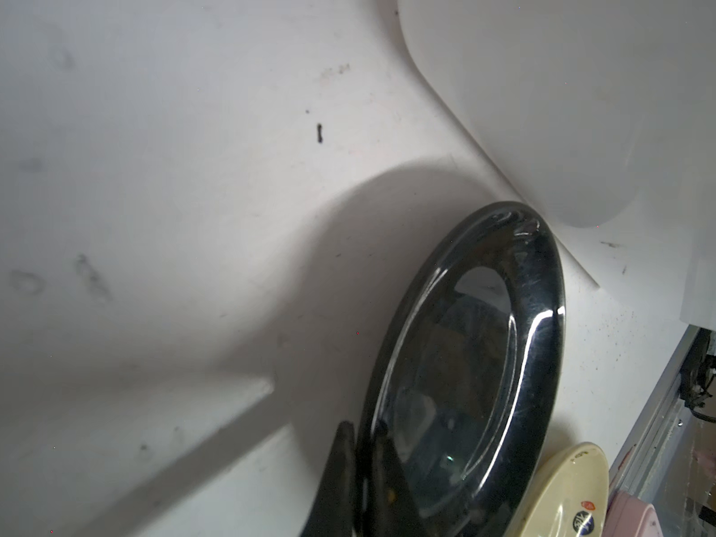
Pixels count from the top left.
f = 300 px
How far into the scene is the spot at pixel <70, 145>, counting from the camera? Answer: 63 mm, roughly.
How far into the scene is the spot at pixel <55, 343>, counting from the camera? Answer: 67 mm, roughly.
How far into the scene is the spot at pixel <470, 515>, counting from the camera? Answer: 145 mm, roughly.
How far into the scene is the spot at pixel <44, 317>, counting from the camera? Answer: 65 mm, roughly.
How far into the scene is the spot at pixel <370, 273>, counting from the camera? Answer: 107 mm, roughly.
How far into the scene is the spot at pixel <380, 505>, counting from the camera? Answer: 64 mm, roughly.
